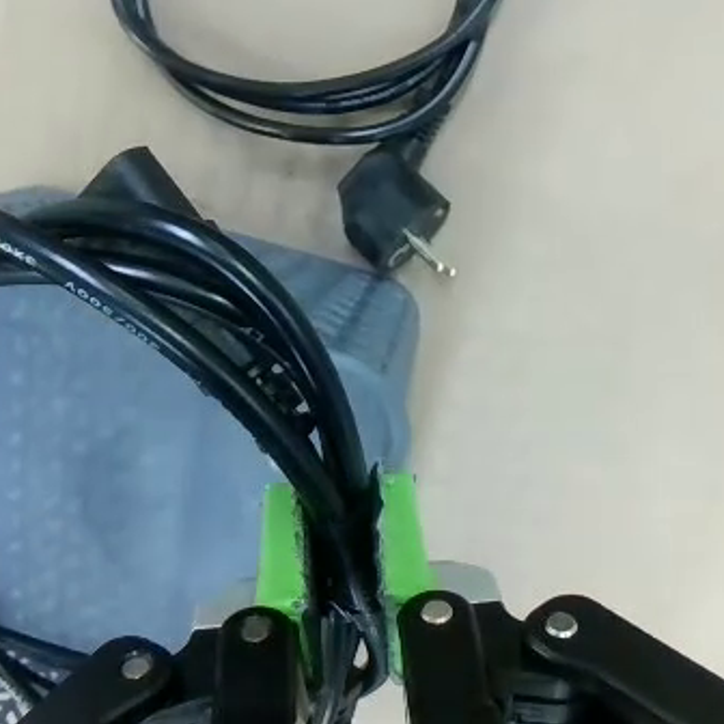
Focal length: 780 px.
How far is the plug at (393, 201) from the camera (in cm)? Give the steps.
Actual size: about 4.7 cm
Endpoints: (388, 142), (400, 266)
Size in pixels = sqrt((400 - 388)^2 + (266 - 142)^2) = 125 px
Depth = focal length * actual size / size in pixels = 780 * 4.7 / 125 = 29.3 cm
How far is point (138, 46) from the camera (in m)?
0.290
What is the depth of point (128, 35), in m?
0.289
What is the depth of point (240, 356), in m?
0.140
